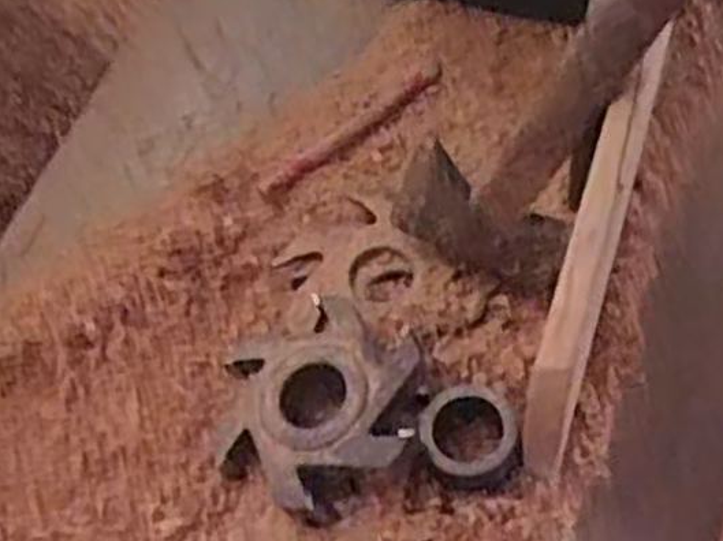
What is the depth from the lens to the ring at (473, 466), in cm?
52.1
